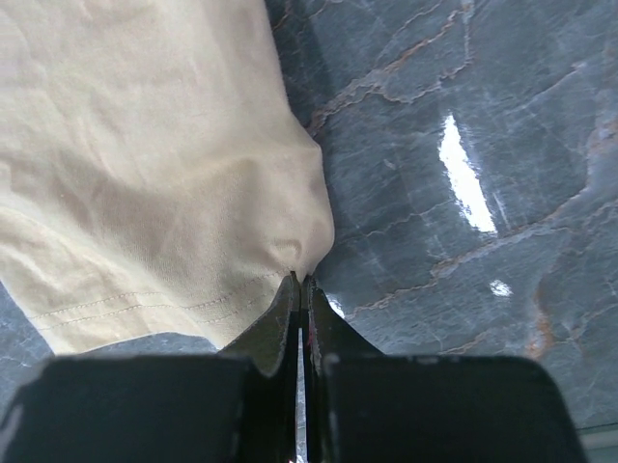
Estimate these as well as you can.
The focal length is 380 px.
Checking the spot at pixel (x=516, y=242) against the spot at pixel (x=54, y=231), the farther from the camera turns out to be the spot at pixel (x=54, y=231).
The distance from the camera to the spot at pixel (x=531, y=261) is 5.2 inches.
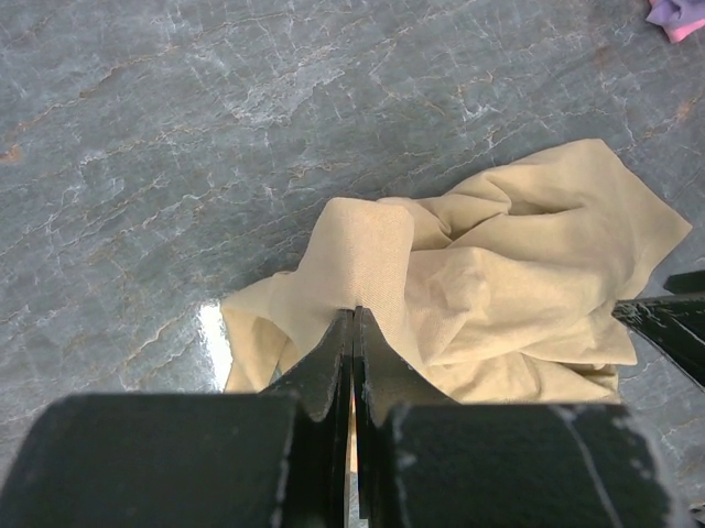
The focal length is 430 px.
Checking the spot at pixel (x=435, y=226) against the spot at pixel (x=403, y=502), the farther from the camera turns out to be the spot at pixel (x=435, y=226).
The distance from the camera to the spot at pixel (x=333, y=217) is 6.8 inches.
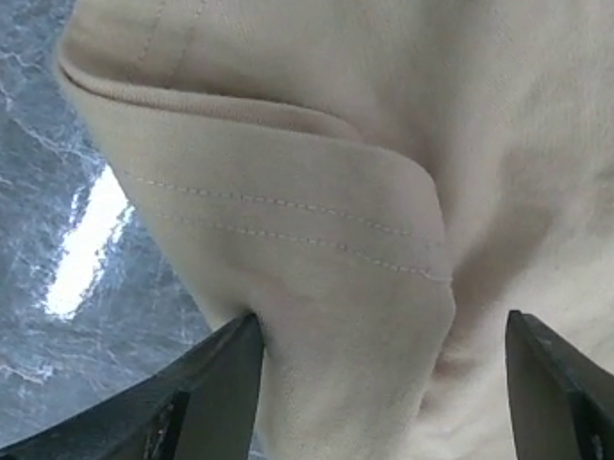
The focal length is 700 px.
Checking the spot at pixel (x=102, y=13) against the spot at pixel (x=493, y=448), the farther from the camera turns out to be the spot at pixel (x=493, y=448).
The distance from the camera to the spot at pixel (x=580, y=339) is 6.7 inches.
